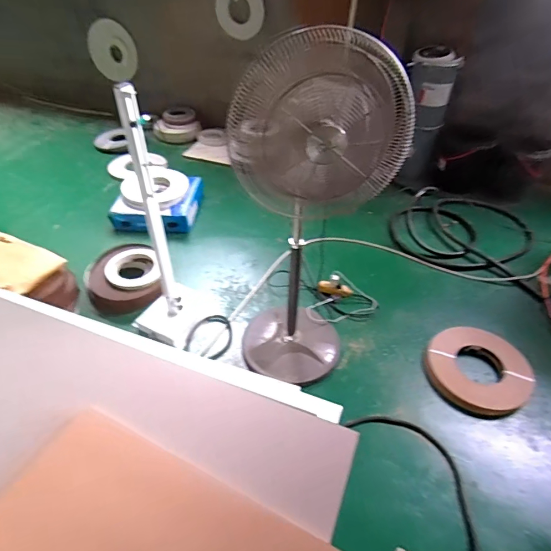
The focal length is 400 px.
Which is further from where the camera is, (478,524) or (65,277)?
(65,277)

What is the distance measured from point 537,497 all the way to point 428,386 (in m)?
0.499

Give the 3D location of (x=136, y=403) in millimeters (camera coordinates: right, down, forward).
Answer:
(-282, 261, 823)

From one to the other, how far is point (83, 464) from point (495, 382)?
62.60 inches

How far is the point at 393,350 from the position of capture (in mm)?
1814

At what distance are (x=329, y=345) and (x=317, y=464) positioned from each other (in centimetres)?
101.8

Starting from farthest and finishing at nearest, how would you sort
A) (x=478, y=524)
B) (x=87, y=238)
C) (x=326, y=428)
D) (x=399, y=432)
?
1. (x=87, y=238)
2. (x=399, y=432)
3. (x=478, y=524)
4. (x=326, y=428)

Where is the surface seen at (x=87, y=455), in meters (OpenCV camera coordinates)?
(-0.347, 0.333, 0.747)

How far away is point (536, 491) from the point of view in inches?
56.07

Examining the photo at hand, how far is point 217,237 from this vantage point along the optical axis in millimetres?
2407

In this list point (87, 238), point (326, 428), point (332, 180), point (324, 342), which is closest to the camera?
point (326, 428)

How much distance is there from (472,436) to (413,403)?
24.3 cm

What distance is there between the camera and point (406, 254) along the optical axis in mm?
2268

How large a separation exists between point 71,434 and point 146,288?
1.277 m

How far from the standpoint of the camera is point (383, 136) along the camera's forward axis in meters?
1.104

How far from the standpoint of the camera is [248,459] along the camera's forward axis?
829 millimetres

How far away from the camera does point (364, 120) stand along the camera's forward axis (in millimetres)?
1085

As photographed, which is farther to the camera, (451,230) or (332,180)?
(451,230)

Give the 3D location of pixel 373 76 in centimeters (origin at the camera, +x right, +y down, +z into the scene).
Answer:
(24.9, -50.7, 103.1)

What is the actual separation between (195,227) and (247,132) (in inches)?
57.13

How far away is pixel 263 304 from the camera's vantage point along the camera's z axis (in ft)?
6.686

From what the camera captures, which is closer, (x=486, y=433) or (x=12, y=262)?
(x=486, y=433)

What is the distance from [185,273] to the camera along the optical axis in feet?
7.140
